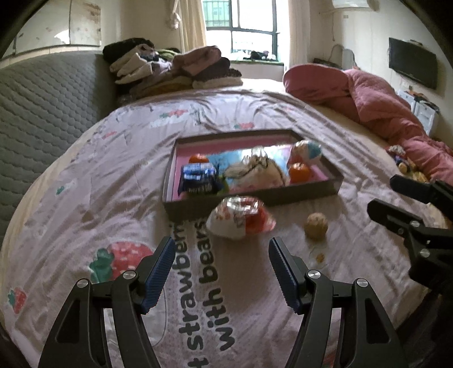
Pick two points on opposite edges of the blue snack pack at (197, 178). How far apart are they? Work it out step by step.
Physical size ~ 5.4 cm
Endpoints: (179, 178), (218, 178)
Size in the image = 218 - 179 = 39 px
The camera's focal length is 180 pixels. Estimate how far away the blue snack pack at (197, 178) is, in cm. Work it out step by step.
Depth = focal length * physical size / size in the image = 180 * 5.4 / 39 = 24.9 cm
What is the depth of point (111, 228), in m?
0.23
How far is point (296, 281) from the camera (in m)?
0.07
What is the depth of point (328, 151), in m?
0.39
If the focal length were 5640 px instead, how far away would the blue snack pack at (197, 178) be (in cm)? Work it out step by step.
Depth = focal length * physical size / size in the image = 5640 * 5.4 / 39 = 780.9 cm
